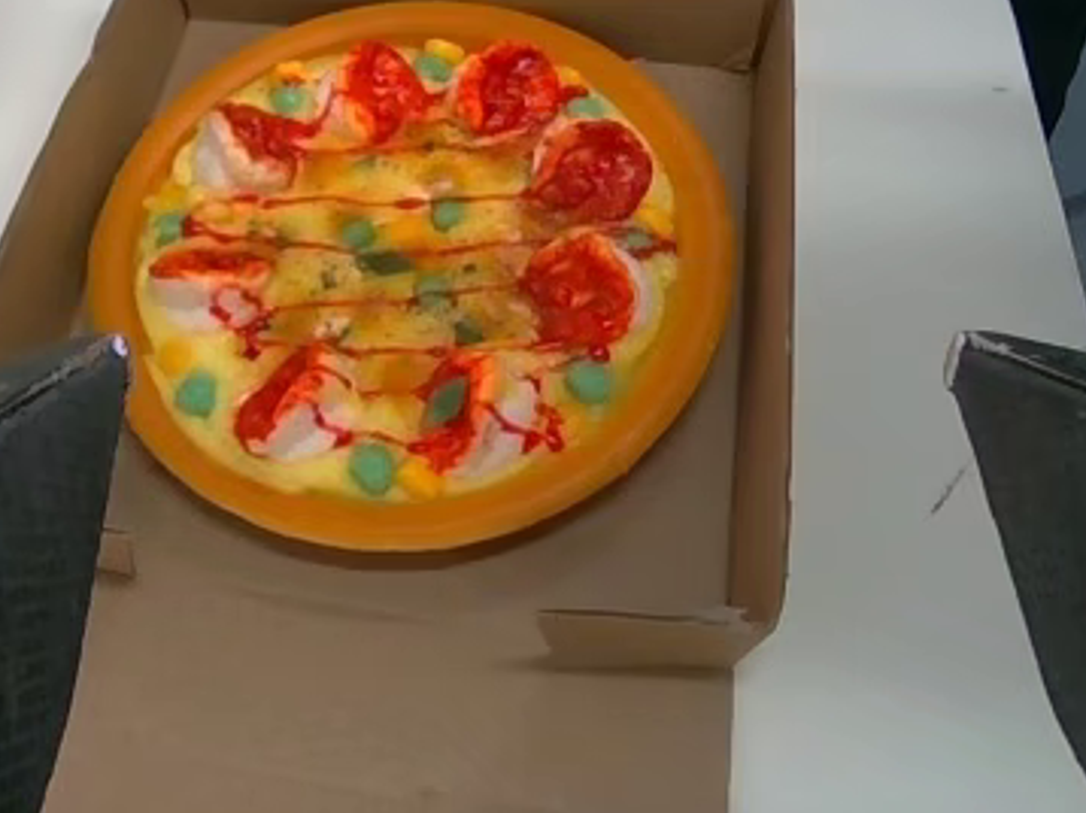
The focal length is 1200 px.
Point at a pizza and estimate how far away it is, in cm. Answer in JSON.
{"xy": [408, 271], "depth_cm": 30.2}
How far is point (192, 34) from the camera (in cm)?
38.3
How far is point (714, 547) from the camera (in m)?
0.282
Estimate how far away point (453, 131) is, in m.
0.325
